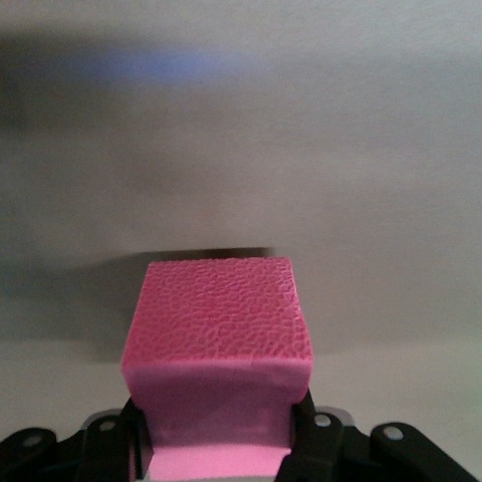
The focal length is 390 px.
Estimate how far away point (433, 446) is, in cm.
10.1
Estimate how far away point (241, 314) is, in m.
0.126
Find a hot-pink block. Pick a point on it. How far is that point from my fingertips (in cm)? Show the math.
Where the fingertips would meet: at (224, 384), depth ≈ 16.4 cm
Hot-pink block: at (218, 362), depth ≈ 11.0 cm
Ahead = object depth - fingertip depth = 11.0 - 16.4 = -5.4 cm
Right of the fingertips ≈ 0.2 cm
Down from the fingertips ≈ -2.6 cm
Straight-line distance = √(ahead² + right² + down²) = √((-5.4)² + 0.2² + (-2.6)²) = 6.0 cm
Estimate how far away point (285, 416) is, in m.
0.121
